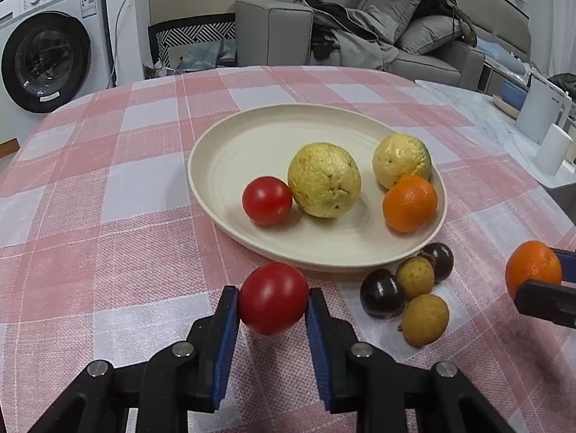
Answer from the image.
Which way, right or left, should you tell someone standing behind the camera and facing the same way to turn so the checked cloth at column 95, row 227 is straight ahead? left
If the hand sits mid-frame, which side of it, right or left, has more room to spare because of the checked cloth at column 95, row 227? right
